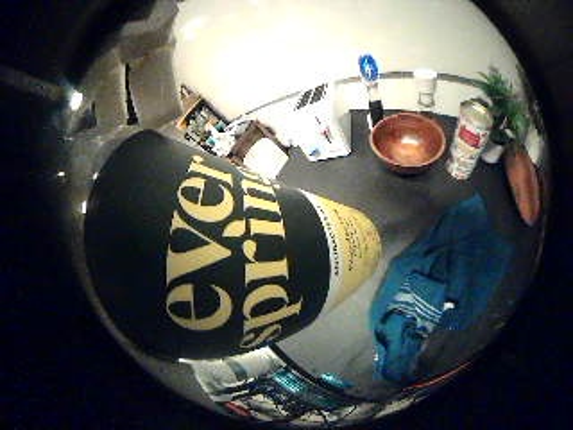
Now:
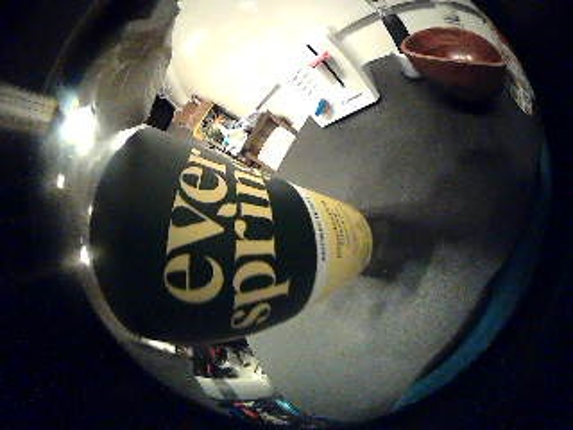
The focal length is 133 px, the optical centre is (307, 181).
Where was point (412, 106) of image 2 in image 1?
[367, 165]
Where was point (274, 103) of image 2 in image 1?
[264, 114]
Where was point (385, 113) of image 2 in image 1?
[354, 166]
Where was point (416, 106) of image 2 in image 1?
[369, 166]
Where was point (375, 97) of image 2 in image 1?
[347, 151]
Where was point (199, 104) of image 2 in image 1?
[187, 96]
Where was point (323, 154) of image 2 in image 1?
[309, 183]
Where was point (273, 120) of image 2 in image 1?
[260, 129]
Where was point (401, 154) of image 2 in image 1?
[353, 195]
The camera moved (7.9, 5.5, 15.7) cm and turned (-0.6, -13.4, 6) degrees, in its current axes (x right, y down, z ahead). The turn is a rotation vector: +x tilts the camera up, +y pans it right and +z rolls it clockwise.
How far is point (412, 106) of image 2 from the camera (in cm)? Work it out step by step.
In image 1: (367, 165)
Lens distortion: too large to triangulate
Depth: about 17.0 cm
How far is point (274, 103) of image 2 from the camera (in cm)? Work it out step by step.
In image 1: (264, 114)
Lens distortion: too large to triangulate
Depth: about 93.8 cm
